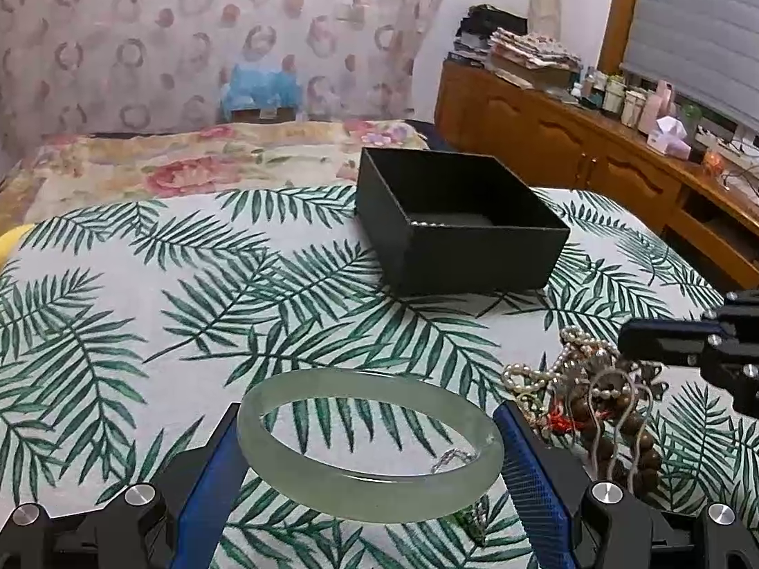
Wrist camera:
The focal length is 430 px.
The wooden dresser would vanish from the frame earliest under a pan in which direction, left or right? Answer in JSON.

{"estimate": "left"}

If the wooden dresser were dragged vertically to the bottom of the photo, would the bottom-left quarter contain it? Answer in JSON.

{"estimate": "no"}

